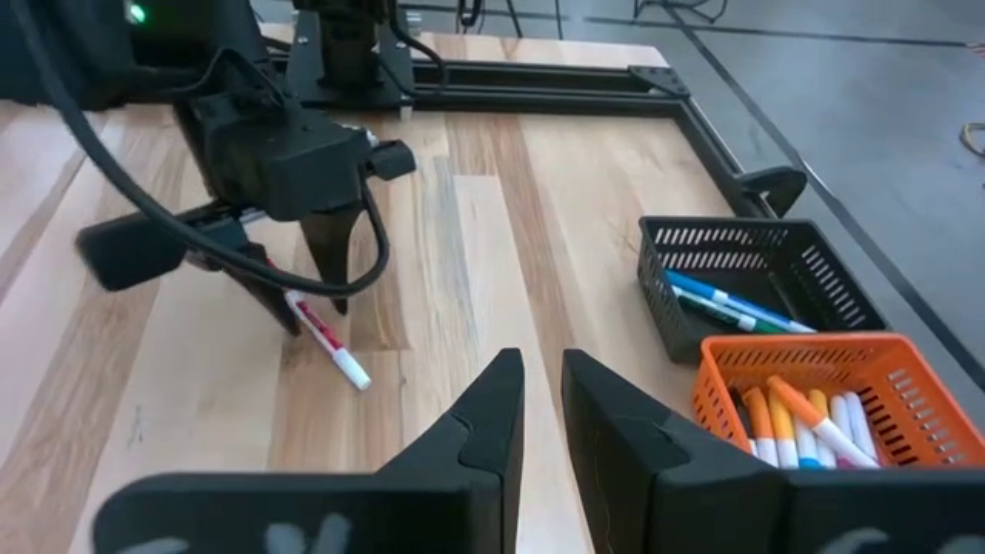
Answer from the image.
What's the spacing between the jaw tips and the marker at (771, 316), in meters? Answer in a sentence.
From the fingertips, the distance to the marker at (771, 316) comes to 0.338 m.
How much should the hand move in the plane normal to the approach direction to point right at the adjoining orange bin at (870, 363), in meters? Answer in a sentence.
The in-plane displacement from the gripper axis to the adjoining orange bin at (870, 363) amounts to 0.250 m right and 0.119 m down.
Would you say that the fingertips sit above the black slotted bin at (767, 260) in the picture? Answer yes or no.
No.
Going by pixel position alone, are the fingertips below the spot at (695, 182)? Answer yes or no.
Yes.
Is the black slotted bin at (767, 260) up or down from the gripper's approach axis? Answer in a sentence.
To aim directly at the black slotted bin at (767, 260), the end effector must shift, in its own frame, down.
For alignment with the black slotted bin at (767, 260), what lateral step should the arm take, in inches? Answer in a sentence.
The off-center distance of the black slotted bin at (767, 260) from the gripper centerline is 8.7 in right.
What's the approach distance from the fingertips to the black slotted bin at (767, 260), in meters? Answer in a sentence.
Along the gripper's pointing direction, the black slotted bin at (767, 260) lies ahead of the fingertips by 0.307 m.
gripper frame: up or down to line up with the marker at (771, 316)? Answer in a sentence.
In the gripper frame, pointing straight at the marker at (771, 316) requires the gripper to move down.
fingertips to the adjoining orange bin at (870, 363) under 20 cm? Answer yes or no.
no
